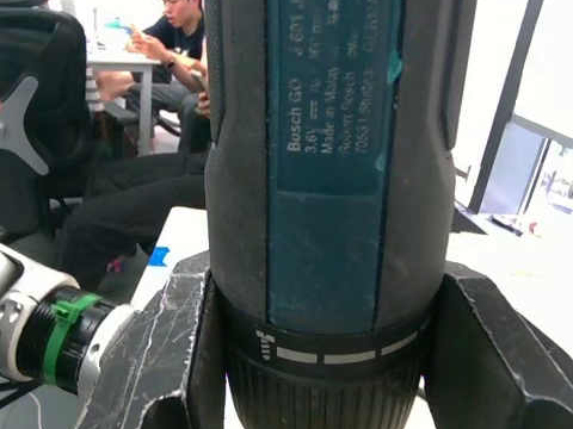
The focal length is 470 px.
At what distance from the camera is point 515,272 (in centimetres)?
56.1

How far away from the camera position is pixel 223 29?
6.1 cm

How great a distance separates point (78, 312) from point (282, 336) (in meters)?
0.229

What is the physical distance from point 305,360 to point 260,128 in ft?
0.115

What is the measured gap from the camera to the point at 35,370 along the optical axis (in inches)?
10.14

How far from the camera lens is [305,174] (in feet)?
0.198

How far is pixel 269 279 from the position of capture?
0.218 ft

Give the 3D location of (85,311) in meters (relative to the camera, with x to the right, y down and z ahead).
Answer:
(-0.115, 0.055, 0.265)

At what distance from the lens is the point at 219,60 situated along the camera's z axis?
62 mm

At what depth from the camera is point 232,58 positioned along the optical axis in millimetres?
61

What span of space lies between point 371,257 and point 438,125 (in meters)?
0.020

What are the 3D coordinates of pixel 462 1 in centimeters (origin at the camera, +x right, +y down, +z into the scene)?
(2.2, -2.7, 5.8)

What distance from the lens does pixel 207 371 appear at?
65 millimetres

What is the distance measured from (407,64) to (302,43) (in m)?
0.013

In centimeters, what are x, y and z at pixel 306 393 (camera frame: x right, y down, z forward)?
(0.3, 2.8, 7.4)

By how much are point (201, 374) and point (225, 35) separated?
0.146ft

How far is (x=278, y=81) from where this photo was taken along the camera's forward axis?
0.058 metres

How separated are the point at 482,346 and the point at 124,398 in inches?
1.88
